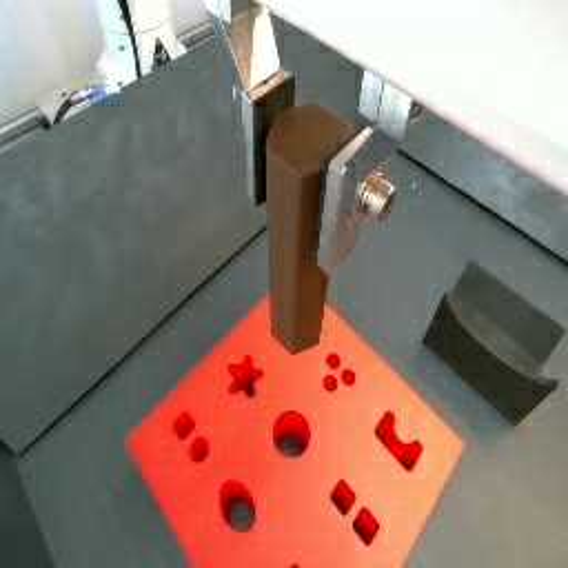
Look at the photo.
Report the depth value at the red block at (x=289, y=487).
about 31.2 cm
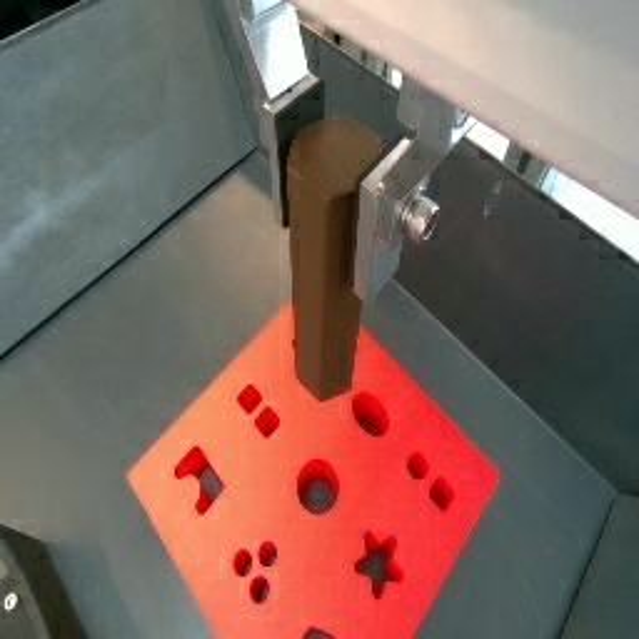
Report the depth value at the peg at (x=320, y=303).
about 15.0 cm
